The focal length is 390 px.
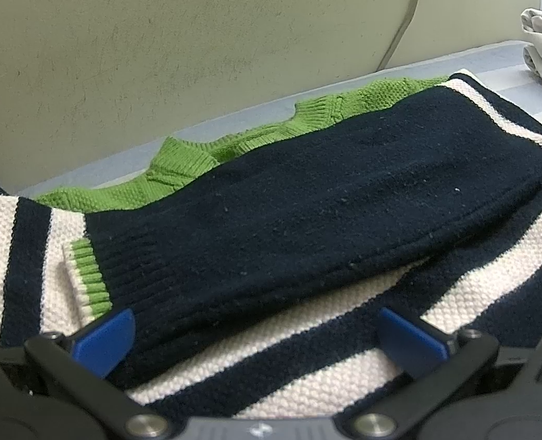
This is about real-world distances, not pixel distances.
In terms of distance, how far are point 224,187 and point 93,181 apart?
150mm

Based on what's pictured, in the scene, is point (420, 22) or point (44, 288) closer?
point (44, 288)

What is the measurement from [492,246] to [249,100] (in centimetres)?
27.3

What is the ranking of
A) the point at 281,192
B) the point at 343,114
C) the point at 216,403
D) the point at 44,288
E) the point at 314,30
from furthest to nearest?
1. the point at 314,30
2. the point at 343,114
3. the point at 281,192
4. the point at 44,288
5. the point at 216,403

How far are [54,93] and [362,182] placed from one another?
0.854 ft

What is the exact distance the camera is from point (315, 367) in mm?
130

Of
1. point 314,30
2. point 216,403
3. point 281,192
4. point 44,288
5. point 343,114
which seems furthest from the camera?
point 314,30

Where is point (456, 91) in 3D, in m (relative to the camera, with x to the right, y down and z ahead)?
(0.130, -0.090, 0.241)

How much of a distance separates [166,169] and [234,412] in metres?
0.167

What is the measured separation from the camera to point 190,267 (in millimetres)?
155

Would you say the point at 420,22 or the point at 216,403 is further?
the point at 420,22

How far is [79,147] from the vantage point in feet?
1.034

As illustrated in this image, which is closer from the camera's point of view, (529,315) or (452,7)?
(529,315)

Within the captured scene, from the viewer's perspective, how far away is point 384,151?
215 mm

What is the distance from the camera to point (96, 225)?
19.3cm

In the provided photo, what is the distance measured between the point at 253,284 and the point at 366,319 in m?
0.045

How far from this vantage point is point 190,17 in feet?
0.982

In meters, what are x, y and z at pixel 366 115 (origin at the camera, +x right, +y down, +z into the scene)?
(0.064, -0.070, 0.251)

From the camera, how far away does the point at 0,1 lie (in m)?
0.216

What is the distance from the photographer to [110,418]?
62mm

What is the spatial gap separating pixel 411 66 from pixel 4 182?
0.450m

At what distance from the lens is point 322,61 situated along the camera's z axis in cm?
37.6

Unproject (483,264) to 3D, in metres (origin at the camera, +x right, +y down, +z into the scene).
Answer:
(0.091, 0.019, 0.149)
